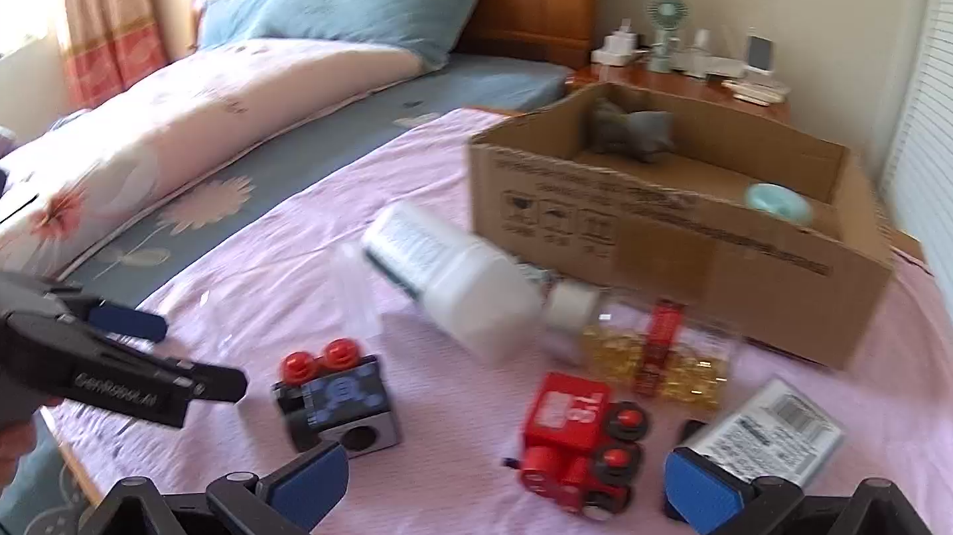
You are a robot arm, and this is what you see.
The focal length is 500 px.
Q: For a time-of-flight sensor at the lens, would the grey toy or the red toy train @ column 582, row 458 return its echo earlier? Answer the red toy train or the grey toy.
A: the red toy train
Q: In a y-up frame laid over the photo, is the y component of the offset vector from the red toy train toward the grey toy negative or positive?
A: positive
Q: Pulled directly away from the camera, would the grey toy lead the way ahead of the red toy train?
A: yes
